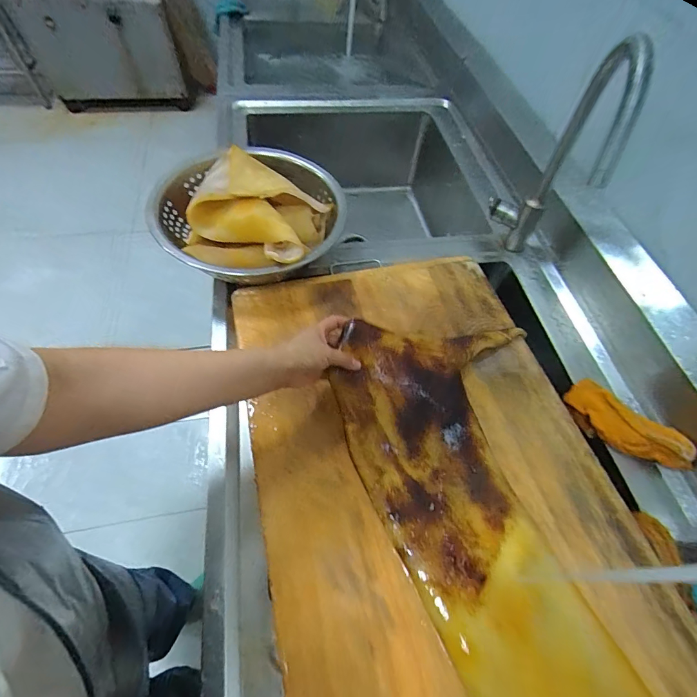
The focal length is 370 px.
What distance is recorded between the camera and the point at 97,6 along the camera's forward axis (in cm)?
199.2

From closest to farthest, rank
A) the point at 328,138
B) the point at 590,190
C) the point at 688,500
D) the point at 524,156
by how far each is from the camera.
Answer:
1. the point at 688,500
2. the point at 590,190
3. the point at 524,156
4. the point at 328,138

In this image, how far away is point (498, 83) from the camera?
95.1 centimetres

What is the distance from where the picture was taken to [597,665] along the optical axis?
36.9 centimetres

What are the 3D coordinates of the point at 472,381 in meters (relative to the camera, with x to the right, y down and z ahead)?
(0.184, 0.049, 0.551)

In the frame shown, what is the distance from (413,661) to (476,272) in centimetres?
57.7

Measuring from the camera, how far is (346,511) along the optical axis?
0.454m

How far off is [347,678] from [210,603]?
166mm

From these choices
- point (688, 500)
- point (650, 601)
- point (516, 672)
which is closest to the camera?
point (516, 672)

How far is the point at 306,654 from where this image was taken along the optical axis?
0.380m

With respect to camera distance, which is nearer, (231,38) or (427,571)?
(427,571)

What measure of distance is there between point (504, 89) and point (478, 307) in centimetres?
69.2

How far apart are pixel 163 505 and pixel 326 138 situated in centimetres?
122.1

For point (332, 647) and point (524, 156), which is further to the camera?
point (524, 156)

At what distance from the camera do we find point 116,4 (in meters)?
2.011

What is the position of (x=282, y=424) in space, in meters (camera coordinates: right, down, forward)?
(-0.091, 0.105, 0.515)

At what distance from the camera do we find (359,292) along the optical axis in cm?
65.1

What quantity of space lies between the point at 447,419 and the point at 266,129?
0.967m

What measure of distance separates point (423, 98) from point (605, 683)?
4.283 ft

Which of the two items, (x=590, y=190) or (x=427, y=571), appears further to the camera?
(x=590, y=190)

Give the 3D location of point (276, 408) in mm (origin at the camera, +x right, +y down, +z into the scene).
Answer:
(-101, 85, 527)

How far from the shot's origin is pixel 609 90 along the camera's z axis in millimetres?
510

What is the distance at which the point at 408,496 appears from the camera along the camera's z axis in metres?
0.457
